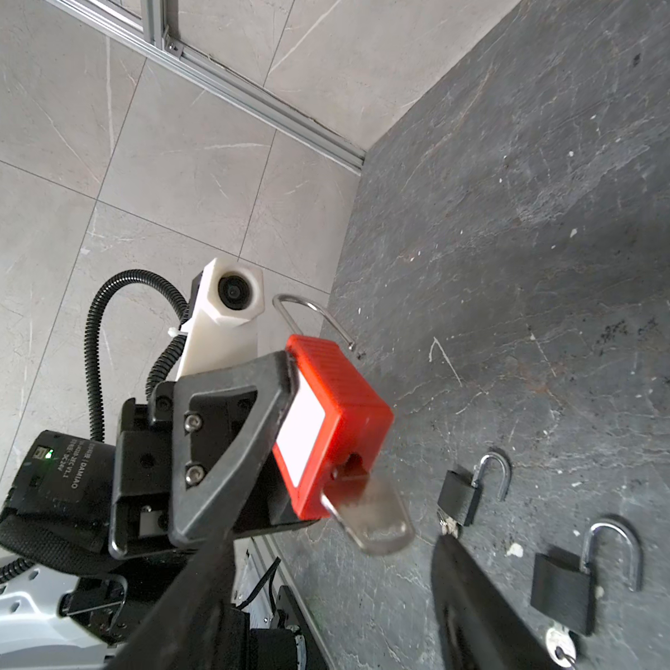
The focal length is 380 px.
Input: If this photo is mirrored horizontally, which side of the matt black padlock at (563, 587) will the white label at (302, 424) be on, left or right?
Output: right
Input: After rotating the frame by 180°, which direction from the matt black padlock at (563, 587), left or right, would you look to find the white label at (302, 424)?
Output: right
